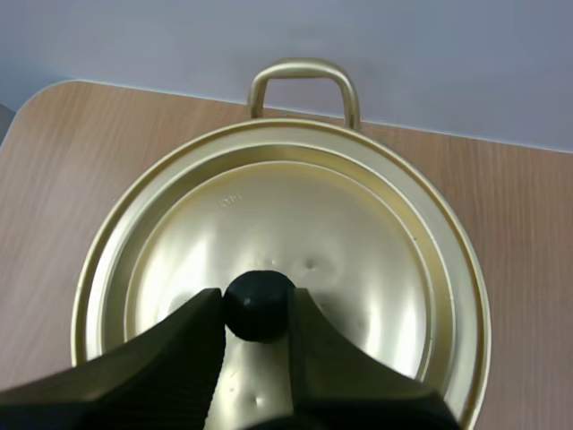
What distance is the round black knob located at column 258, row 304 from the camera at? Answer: Its depth is about 11.8cm.
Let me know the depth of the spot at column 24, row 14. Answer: Estimated at 21.3cm.
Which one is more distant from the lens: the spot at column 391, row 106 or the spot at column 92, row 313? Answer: I think the spot at column 391, row 106.
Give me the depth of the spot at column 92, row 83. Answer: About 27.8cm from the camera.
